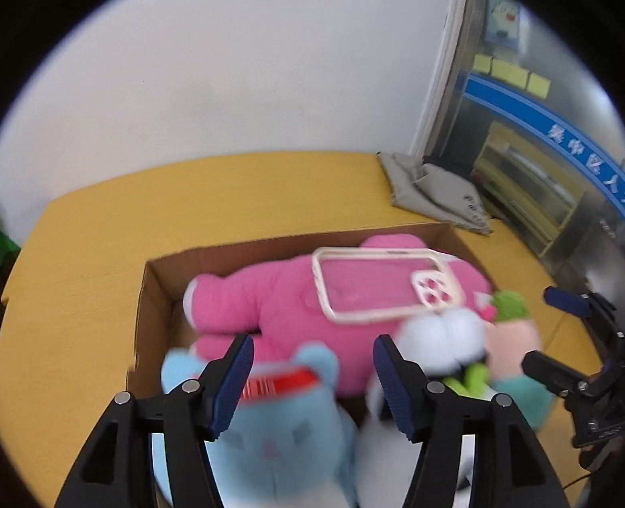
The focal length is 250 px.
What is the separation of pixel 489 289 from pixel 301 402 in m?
0.243

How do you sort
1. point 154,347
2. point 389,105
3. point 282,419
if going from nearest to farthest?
point 282,419 → point 154,347 → point 389,105

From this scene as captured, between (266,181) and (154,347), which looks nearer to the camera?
(154,347)

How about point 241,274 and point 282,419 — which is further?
point 241,274

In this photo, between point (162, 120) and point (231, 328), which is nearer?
point (231, 328)

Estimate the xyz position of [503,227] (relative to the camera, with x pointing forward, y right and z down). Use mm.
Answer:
(625, 613, -97)

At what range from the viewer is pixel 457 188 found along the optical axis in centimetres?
60.2

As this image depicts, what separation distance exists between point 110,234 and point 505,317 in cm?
60.5

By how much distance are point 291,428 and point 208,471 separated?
0.089 m

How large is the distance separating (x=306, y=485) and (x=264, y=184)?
51.7cm

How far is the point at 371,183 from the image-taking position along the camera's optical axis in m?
0.605

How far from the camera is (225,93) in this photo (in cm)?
49.7

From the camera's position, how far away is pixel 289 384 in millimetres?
140

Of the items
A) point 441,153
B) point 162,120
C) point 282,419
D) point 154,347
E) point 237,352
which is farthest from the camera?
point 441,153

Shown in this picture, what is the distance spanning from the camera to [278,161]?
615 mm

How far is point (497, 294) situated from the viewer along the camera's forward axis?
0.222 m

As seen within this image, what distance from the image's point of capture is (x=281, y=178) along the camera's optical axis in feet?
1.798

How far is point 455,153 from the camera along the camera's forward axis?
0.784 meters

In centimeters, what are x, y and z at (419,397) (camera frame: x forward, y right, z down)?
(6.5, 3.5, 4.6)

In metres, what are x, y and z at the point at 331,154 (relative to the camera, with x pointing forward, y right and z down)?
(0.713, 0.059, -0.305)

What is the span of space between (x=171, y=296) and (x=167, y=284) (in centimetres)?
2.4

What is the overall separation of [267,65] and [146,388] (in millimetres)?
671

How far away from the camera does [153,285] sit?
0.722 ft
